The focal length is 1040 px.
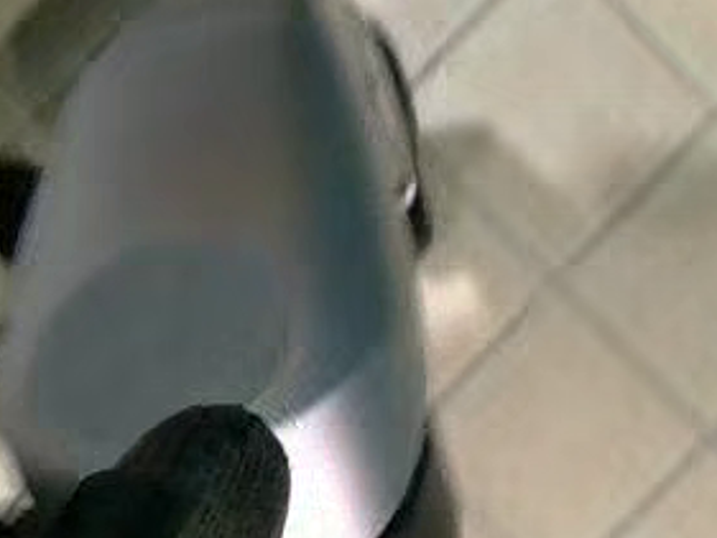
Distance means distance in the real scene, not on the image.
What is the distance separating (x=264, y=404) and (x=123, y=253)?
4.2cm

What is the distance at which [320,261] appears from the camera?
19.5cm

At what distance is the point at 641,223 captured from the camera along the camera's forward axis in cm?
70.5

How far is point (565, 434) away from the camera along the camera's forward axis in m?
0.72

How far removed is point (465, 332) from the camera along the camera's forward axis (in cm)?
71.7

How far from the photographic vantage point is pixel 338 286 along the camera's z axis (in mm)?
193

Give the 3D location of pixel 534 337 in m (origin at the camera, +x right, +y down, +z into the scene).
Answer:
(0.124, 0.048, 0.715)

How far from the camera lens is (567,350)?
28.11 inches

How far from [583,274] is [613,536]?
19.7 centimetres

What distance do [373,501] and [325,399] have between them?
25mm

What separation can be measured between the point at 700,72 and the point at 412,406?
1.862 ft

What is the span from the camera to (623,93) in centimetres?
69.6

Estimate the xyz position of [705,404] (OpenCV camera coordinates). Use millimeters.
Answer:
(249, 96, 710)

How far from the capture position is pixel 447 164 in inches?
28.00

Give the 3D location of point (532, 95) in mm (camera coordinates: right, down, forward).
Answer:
(119, -117, 703)

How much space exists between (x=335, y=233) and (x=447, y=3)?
20.95 inches

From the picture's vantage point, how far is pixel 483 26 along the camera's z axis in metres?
0.70

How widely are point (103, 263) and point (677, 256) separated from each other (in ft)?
1.87
